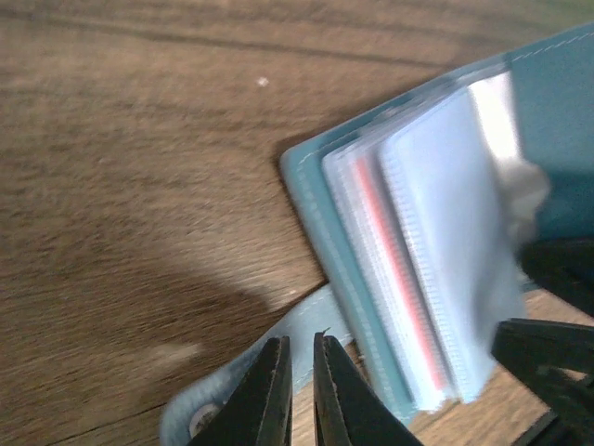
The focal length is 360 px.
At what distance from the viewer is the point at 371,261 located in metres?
0.10

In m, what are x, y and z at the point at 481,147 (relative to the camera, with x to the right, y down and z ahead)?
(0.064, -0.028, 0.127)

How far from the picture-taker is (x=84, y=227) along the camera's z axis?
7.7cm

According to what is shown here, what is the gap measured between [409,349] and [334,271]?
0.119ft

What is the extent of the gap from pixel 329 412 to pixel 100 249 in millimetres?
58

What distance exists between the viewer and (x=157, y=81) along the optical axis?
0.273 feet

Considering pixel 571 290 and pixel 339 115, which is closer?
pixel 339 115

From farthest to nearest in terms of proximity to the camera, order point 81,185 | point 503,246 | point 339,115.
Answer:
1. point 503,246
2. point 339,115
3. point 81,185

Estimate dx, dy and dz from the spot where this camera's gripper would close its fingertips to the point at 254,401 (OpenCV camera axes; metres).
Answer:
(-0.008, -0.005, -0.034)

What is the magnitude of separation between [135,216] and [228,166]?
26mm

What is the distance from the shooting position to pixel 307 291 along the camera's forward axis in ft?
0.36

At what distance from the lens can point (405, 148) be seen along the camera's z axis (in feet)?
0.31

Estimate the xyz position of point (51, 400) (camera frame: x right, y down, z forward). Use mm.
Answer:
(-52, 36, 75)

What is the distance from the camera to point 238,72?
0.09 metres

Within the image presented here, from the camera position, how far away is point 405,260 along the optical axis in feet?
0.34

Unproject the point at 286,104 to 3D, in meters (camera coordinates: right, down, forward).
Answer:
(-0.004, -0.034, 0.102)

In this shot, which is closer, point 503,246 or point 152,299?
point 152,299

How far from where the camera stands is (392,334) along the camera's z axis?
113 millimetres

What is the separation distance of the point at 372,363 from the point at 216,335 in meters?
0.05

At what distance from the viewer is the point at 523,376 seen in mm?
113

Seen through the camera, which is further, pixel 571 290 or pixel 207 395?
pixel 571 290

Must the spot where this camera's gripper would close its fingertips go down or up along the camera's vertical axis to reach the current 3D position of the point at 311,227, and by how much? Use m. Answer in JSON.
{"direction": "up", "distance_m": 0.034}

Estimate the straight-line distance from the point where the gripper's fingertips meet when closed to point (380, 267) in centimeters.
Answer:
3.3

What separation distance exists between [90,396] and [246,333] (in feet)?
0.12

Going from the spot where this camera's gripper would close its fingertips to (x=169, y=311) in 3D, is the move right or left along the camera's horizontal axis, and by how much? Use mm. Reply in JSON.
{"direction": "left", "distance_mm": 32}

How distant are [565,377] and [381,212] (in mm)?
76

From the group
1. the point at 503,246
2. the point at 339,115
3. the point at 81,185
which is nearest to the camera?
the point at 81,185
